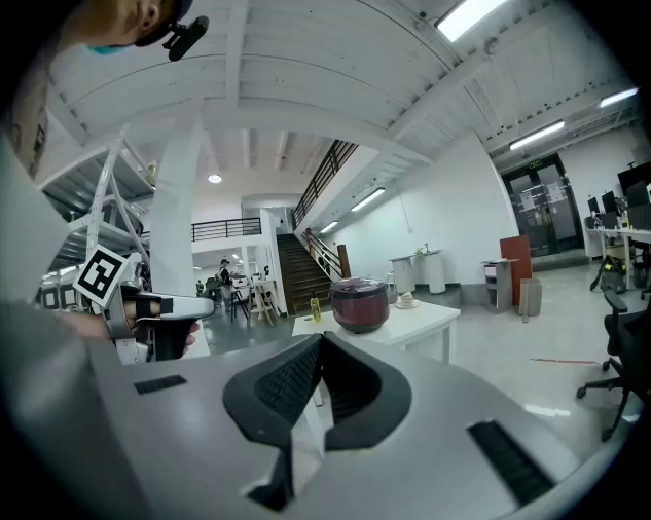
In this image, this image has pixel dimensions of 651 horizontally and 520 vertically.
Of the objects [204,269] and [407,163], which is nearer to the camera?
[407,163]

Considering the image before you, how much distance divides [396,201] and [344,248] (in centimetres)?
167.1

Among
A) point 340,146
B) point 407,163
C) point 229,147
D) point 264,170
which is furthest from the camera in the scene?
point 264,170

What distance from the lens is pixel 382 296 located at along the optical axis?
2.022 ft

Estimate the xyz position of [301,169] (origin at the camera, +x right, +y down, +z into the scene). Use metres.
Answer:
(-1.262, -4.867, 7.533)

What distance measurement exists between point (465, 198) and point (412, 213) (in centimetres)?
113.0

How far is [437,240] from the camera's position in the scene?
2624 millimetres

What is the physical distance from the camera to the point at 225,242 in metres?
6.106

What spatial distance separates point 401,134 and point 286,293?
126.19 inches

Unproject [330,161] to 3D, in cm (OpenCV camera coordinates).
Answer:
(13.4, -251.9, 358.0)

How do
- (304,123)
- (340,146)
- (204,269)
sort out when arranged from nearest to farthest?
1. (304,123)
2. (340,146)
3. (204,269)

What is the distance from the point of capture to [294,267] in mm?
4502

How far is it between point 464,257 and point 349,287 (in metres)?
2.809

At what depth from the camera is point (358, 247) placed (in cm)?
500.2

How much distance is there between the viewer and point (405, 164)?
8.843 ft

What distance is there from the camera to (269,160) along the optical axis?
657.9 cm

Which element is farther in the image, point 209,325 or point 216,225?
point 216,225

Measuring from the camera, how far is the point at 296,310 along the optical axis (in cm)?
301.3

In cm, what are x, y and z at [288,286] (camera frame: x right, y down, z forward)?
(-71.0, 50.4, 291.2)

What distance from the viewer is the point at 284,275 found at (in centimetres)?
290.9

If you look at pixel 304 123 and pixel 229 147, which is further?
pixel 229 147

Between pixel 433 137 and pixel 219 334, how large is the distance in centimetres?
497.3

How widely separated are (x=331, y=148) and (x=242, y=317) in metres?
4.699
